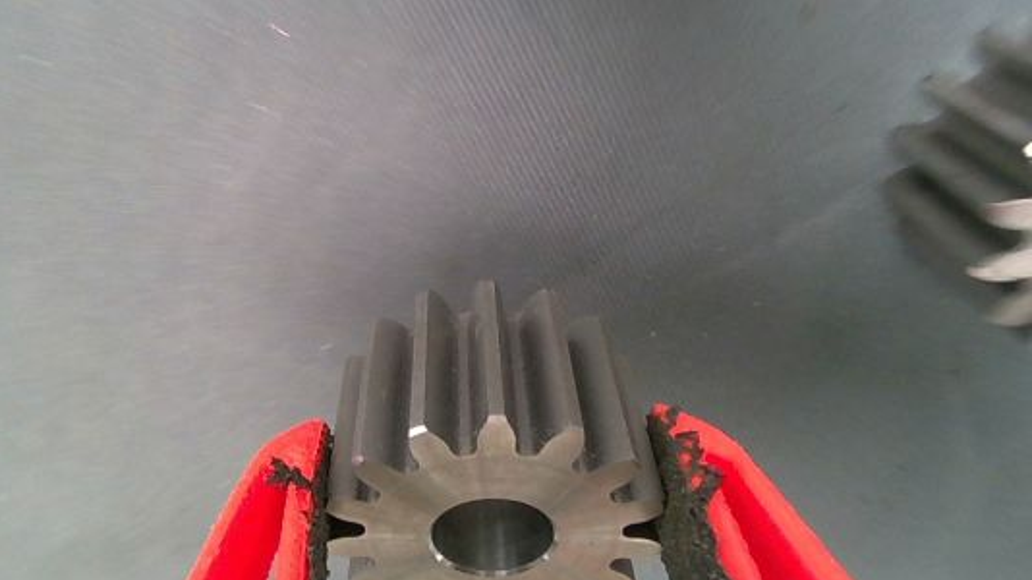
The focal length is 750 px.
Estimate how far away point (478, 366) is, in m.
0.086
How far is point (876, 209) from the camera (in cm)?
14.2
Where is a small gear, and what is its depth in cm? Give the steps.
Position in the image: (489, 486)
Endpoints: (337, 437), (654, 470)
Size in the image = √((654 - 337)² + (470 - 437)²) = 319 px
Physical size ≈ 3.7 cm
Distance = focal length × physical size / size in the image = 750 × 3.7 / 319 = 8.7 cm
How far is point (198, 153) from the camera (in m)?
0.137
